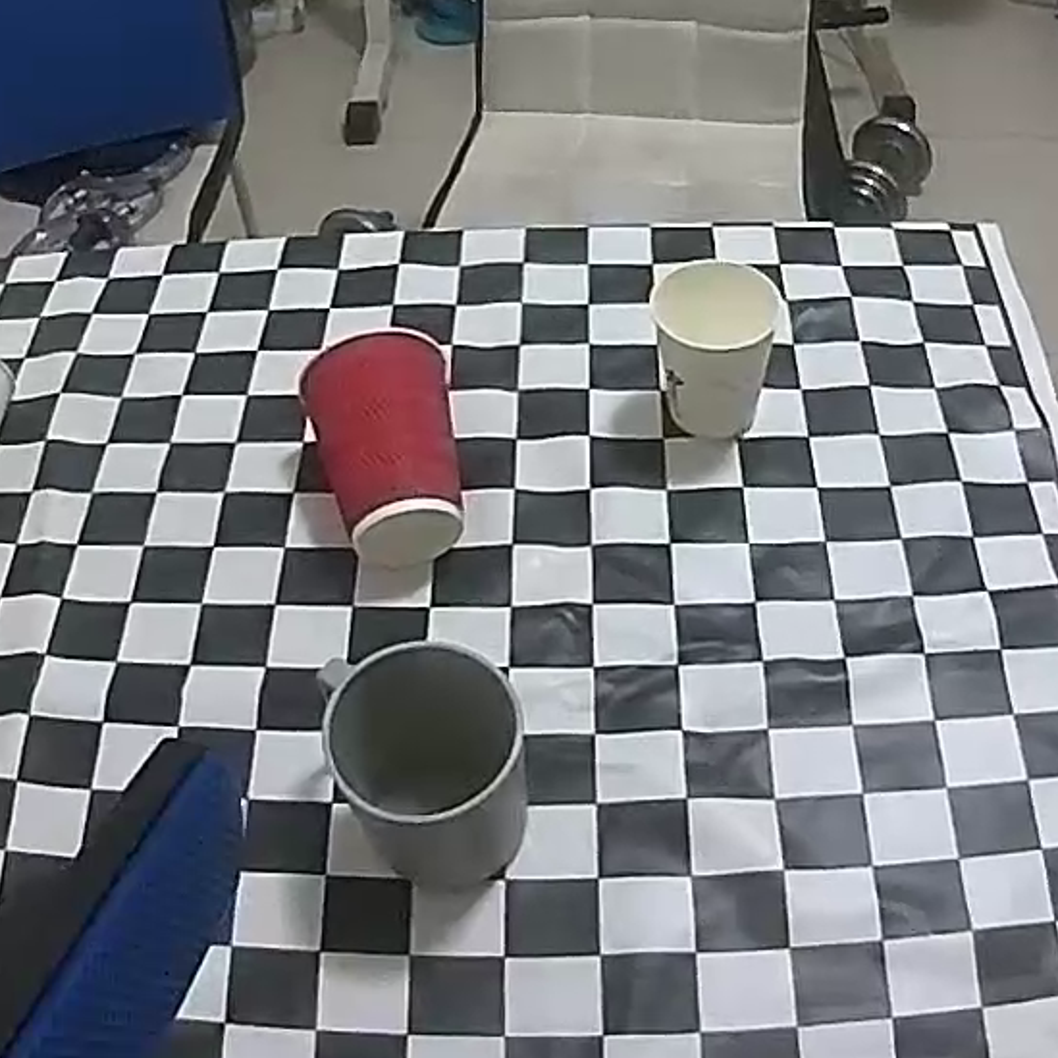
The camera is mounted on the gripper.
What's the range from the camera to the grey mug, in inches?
Maybe 20.1 inches.
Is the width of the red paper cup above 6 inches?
no
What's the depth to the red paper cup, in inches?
About 24.2 inches.
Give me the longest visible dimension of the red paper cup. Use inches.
Somewhere around 4.9 inches.
